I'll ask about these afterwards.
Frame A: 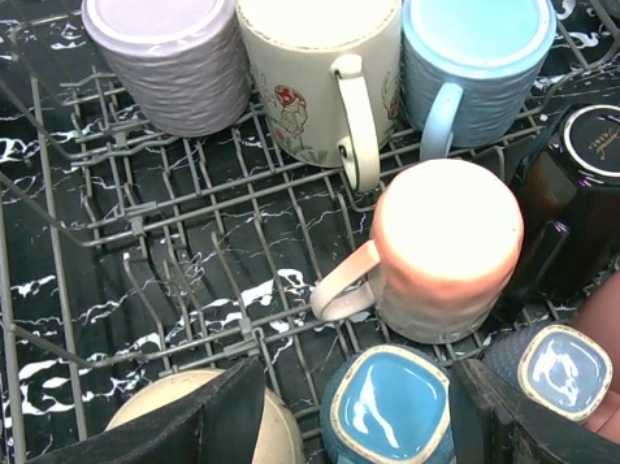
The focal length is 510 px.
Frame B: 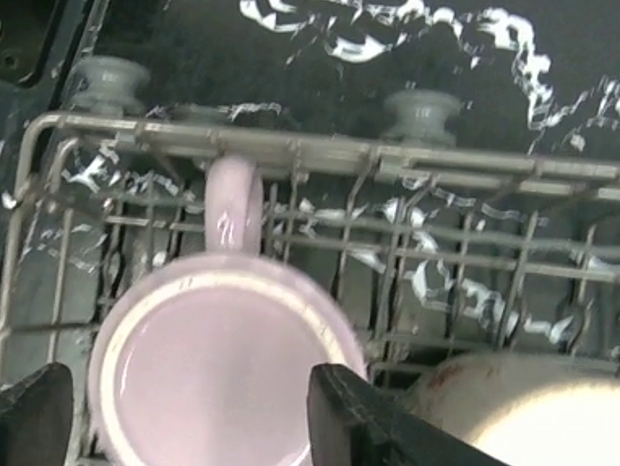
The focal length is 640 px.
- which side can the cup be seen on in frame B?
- Right
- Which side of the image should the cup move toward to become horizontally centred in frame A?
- Left
